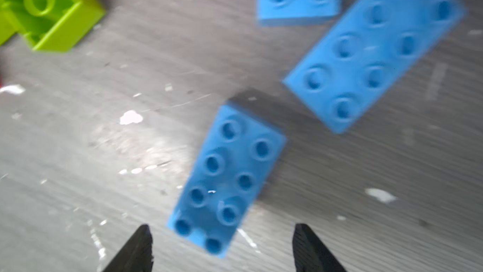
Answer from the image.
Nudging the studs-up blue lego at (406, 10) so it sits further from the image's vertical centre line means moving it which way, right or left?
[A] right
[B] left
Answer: A
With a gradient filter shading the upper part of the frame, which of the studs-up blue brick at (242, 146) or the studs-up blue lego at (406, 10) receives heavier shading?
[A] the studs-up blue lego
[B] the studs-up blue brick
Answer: A
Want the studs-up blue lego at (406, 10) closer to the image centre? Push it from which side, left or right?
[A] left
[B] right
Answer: B
